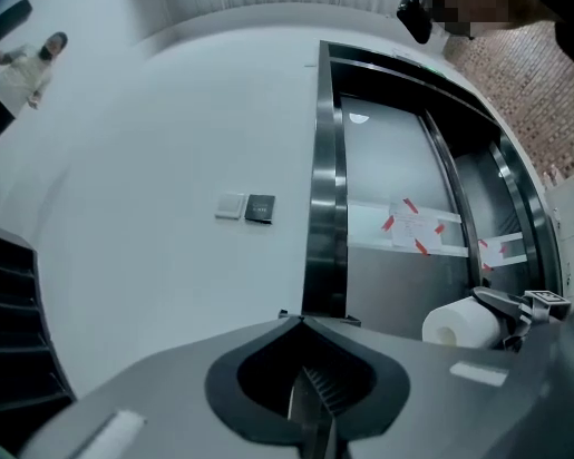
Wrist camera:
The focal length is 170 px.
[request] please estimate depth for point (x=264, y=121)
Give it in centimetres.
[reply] 66.1 centimetres from the camera.
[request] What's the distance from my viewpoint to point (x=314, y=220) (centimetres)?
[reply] About 46.0 centimetres from the camera.
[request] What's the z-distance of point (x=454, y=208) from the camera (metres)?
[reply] Looks like 0.705 metres.
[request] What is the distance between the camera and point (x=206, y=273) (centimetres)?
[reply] Estimated at 46.1 centimetres.
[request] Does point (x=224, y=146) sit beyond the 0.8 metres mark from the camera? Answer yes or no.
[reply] no
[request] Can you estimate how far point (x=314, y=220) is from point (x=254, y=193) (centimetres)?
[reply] Roughly 22.2 centimetres.
